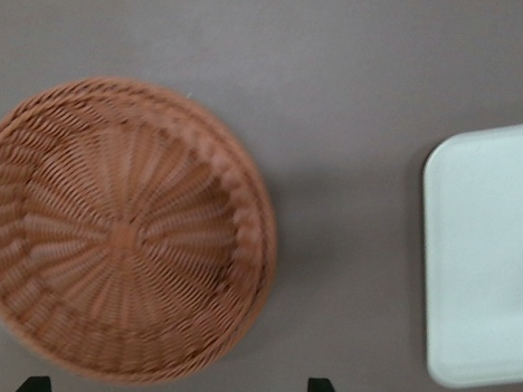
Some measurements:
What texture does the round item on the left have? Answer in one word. Woven
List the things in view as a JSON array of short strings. ["round brown basket", "pale tray-like object with rounded corners", "grey surface", "black gripper tips"]
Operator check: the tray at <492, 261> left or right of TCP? Right
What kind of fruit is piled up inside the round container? There is no fruit in the round container; it is empty.
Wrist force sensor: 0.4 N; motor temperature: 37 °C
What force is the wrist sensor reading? 0.4 N
